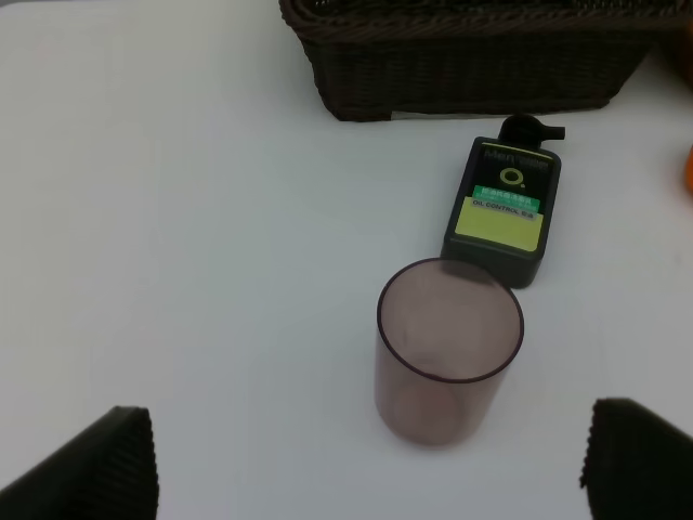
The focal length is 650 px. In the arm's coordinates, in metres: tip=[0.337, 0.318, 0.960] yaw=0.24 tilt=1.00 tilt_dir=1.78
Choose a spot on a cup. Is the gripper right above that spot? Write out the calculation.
Cup: at (450, 322)
Where the gripper would land: below the image
Gap right in the image ~ 0.063 m
Gap up in the image ~ 0.133 m
Image right, in the arm's axes = (cos(yaw), sin(yaw)) = (cos(0.24), sin(0.24)) = (0.971, 0.238)
Image up, in the arm's axes = (-sin(yaw), cos(yaw)) = (-0.238, 0.971)
Move = gap right * image right + gap up * image up = 0.063 * (0.971, 0.238) + 0.133 * (-0.238, 0.971) = (0.030, 0.144) m
Target = tip + move = (0.337, 0.318) + (0.030, 0.144) = (0.367, 0.462) m
Length of the move = sqrt(0.030**2 + 0.144**2) = 0.147 m
Lined up (within 0.02 m)? 0.147 >= 0.02, so no
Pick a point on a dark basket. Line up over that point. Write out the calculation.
Dark basket: at (386, 56)
Where the gripper would land: below the image
Gap right in the image ~ 0.034 m
Gap up in the image ~ 0.347 m
Image right, in the arm's axes = (cos(yaw), sin(yaw)) = (cos(0.24), sin(0.24)) = (0.971, 0.238)
Image up, in the arm's axes = (-sin(yaw), cos(yaw)) = (-0.238, 0.971)
Move = gap right * image right + gap up * image up = 0.034 * (0.971, 0.238) + 0.347 * (-0.238, 0.971) = (-0.050, 0.345) m
Target = tip + move = (0.337, 0.318) + (-0.050, 0.345) = (0.287, 0.663) m
Length of the move = sqrt((-0.050)**2 + 0.345**2) = 0.349 m
Lined up before moving (within 0.02 m)? 0.349 >= 0.02, so no
